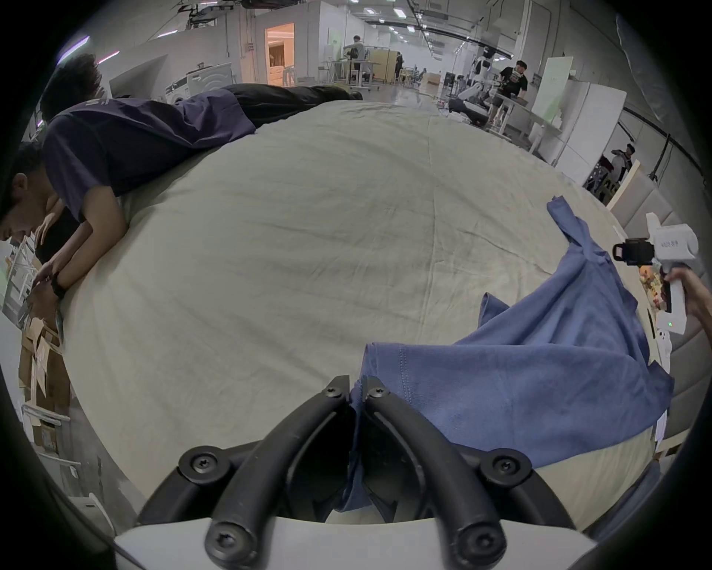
So how far away from us is the spot at pixel (460, 164) in this picture, in centimeters? about 33.3 cm
In this photo, does the spot at pixel (202, 230) lie less than 8.5 cm from the point the shot was taken from? Answer yes or no. no
Judging from the image, how far is the spot at pixel (253, 410) from the spot at pixel (283, 437), in centimeters? about 8.9 cm
